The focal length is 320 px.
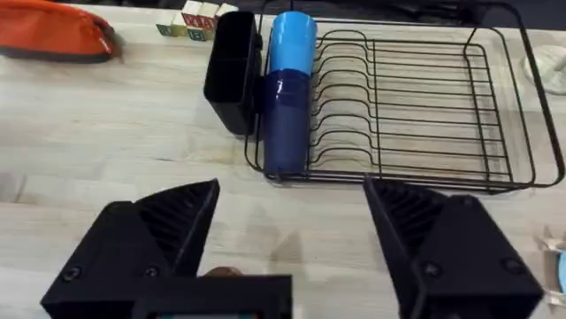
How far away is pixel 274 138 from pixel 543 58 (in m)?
0.50

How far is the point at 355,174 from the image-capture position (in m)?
0.49

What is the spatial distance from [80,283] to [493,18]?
1.39 meters

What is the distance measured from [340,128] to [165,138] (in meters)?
0.29

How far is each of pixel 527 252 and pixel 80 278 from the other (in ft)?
1.75

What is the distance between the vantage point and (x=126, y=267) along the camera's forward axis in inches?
5.26

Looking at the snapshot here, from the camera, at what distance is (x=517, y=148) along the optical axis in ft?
1.67

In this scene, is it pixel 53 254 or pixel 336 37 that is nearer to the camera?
pixel 53 254

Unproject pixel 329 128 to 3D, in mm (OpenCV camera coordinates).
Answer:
(70, -42, 531)

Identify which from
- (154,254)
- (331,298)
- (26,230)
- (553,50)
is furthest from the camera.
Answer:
(553,50)

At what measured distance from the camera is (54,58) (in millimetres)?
602

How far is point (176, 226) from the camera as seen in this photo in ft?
0.53

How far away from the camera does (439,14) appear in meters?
1.60

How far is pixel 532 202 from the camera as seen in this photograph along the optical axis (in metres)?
0.47

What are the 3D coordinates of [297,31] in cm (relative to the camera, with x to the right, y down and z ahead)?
(1.6, -18.9, 49.6)

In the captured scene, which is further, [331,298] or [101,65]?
[101,65]

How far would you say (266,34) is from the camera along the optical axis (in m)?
0.61

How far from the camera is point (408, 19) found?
1711 mm

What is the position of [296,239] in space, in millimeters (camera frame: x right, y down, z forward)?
(14, 122, 465)

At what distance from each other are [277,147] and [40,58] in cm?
50.6

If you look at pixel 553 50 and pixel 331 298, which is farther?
pixel 553 50

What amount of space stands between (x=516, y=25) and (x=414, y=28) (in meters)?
0.78

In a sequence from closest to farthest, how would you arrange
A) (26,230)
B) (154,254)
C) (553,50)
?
1. (154,254)
2. (26,230)
3. (553,50)
